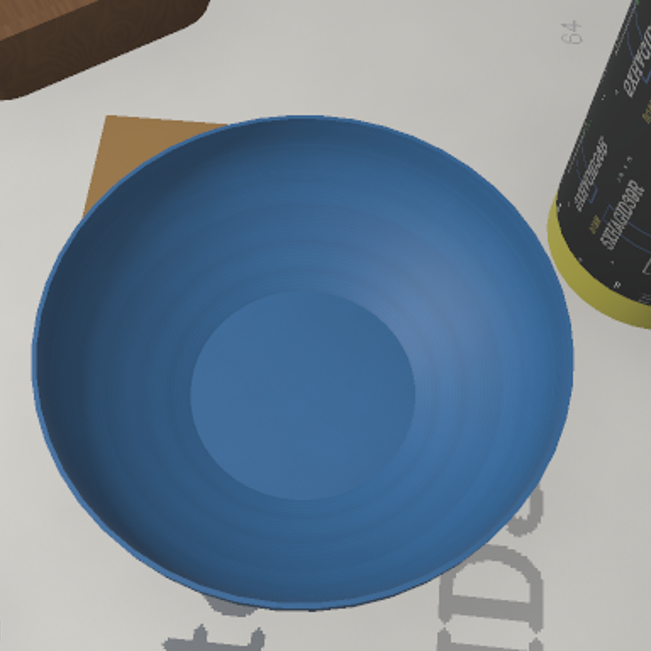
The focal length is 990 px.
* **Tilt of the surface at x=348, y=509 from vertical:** 62 degrees
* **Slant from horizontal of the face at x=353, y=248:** 33 degrees
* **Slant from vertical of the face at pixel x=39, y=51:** 0 degrees
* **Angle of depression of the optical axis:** 64 degrees
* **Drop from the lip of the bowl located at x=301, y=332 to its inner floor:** 4.2 centimeters
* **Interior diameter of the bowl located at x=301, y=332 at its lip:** 14.5 centimeters
